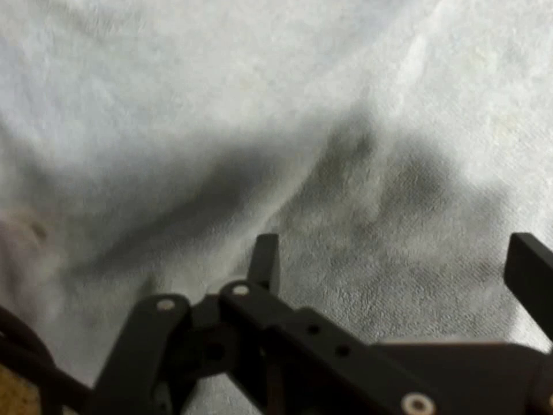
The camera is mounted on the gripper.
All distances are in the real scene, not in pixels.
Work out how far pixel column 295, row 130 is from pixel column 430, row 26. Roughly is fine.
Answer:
8 cm
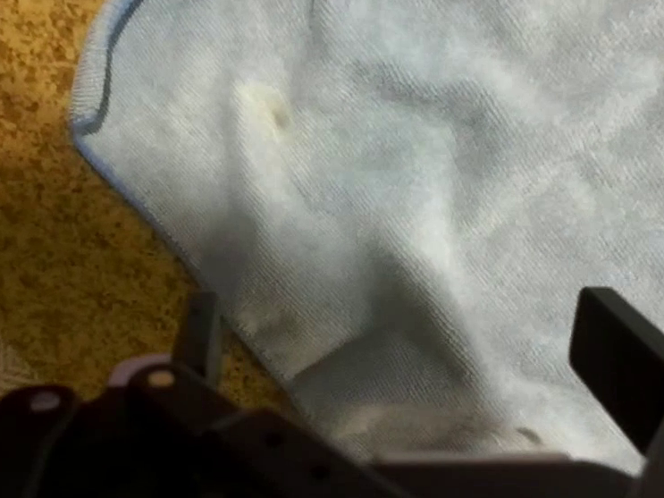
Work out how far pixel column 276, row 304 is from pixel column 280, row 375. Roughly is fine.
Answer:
4 cm
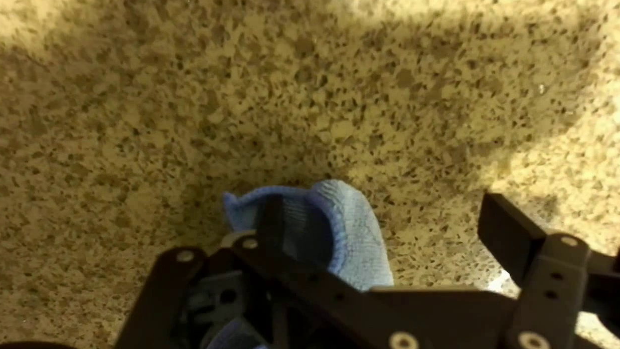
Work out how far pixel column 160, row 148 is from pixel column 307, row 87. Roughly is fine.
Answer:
7 cm
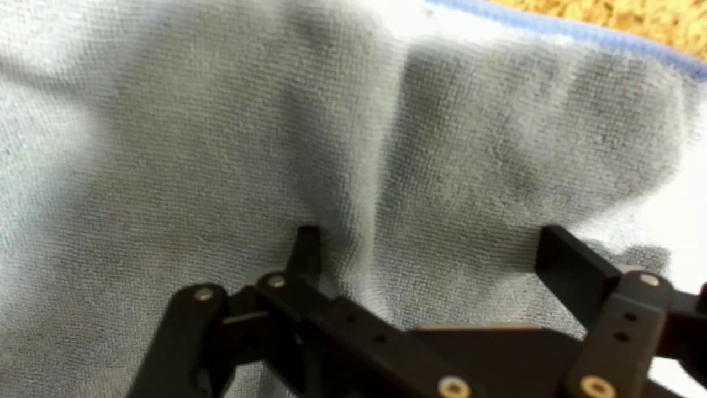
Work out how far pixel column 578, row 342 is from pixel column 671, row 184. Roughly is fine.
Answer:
8 cm
